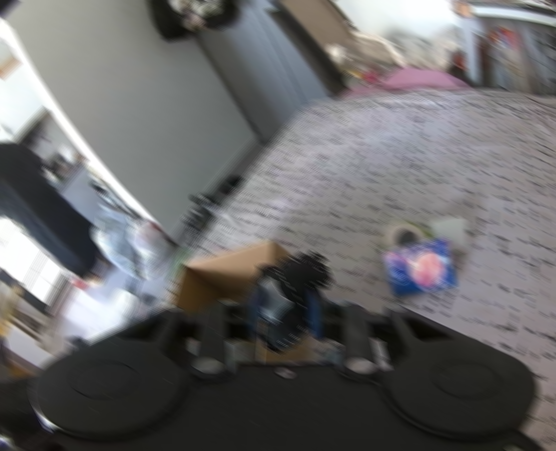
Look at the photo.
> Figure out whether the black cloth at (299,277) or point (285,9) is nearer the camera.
The black cloth at (299,277).
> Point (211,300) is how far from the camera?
Roughly 0.360 m.
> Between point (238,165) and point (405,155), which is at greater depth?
Point (238,165).
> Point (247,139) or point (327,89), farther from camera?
Point (247,139).
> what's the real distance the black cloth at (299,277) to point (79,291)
Roughly 2.555 m.
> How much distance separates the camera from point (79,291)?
Roughly 1.773 m.
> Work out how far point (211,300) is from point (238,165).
Roughly 1.393 m.
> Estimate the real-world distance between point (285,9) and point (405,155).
Roughly 0.654 m.
